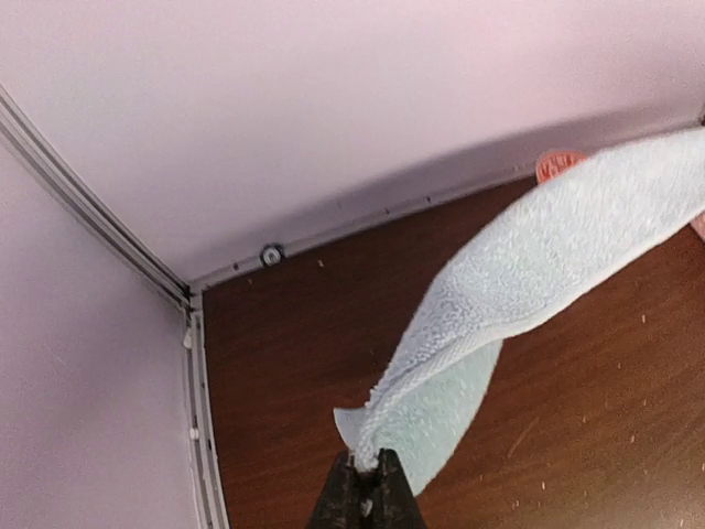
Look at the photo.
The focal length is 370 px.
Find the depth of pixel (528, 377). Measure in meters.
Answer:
Approx. 0.393 meters
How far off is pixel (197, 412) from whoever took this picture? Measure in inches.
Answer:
Approx. 18.4 inches
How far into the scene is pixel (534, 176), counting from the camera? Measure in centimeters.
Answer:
Approx. 54.5 centimeters
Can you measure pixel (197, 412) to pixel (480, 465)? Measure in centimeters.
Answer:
Approx. 38.0 centimeters
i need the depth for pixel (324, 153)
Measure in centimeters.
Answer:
Approx. 47.0 centimeters
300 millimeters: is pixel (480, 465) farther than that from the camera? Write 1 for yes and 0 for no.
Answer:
1
